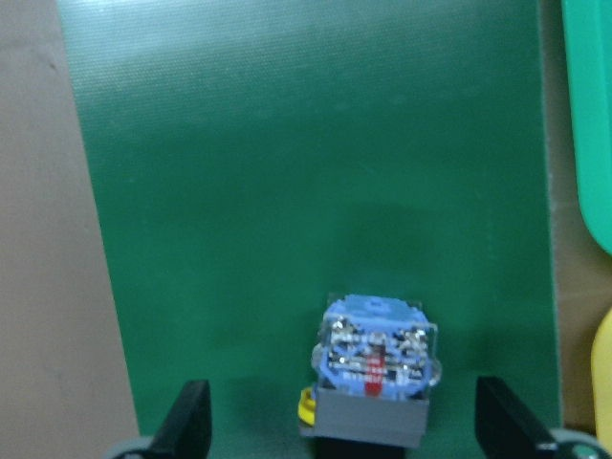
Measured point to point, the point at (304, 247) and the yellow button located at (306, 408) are 2.2 in apart.
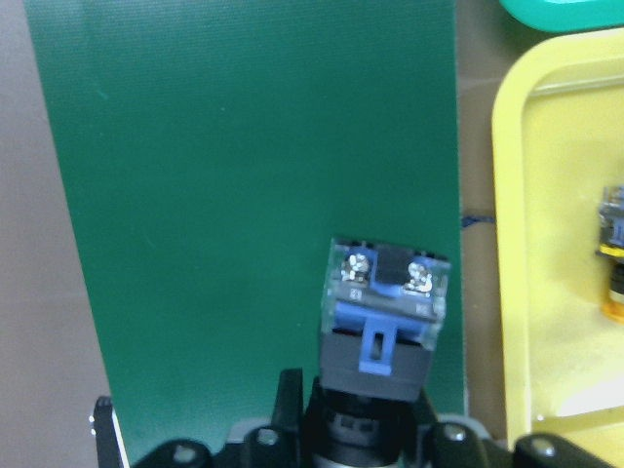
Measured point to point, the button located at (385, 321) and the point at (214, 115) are 3.8 in apart.
